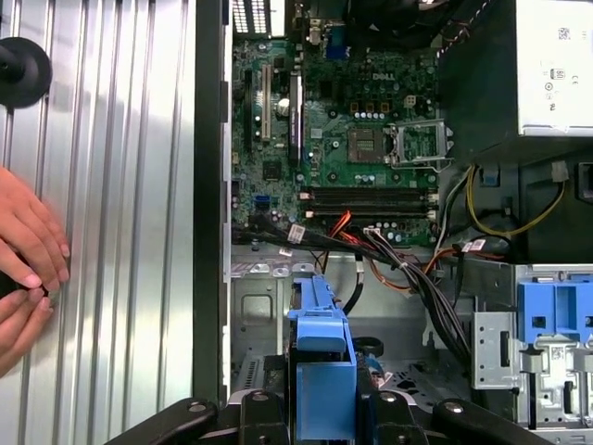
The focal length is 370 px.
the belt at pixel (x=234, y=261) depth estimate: not found
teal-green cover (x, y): not in view
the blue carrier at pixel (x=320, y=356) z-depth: 13.0cm
